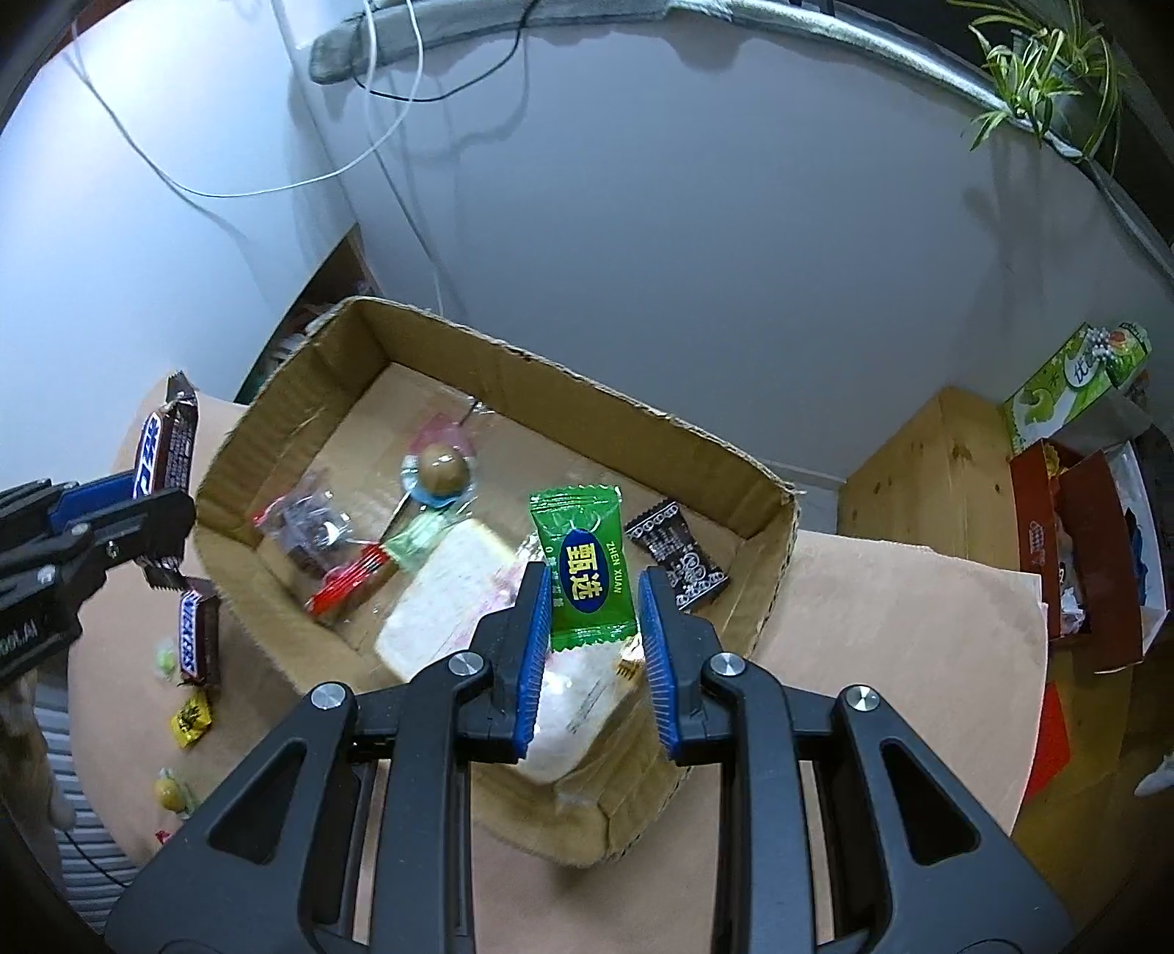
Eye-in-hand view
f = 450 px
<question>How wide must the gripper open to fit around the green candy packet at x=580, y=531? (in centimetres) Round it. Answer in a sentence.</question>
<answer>A gripper closing on the green candy packet at x=580, y=531 needs an opening of about 2 cm.</answer>
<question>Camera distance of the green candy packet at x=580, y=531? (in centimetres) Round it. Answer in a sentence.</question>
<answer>The z-distance from the camera to the green candy packet at x=580, y=531 is 12 cm.</answer>
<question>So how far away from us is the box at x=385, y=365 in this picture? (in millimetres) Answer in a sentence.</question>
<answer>The camera sees the box at x=385, y=365 at a depth of 267 mm.</answer>
